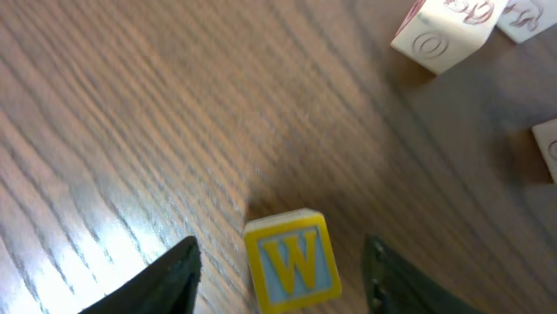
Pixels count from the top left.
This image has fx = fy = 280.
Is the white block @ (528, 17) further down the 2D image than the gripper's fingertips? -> No.
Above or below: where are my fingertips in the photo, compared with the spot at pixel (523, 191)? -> In the photo, the fingertips are below the spot at pixel (523, 191).
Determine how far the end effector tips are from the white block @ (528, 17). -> Looks like 16.5cm.
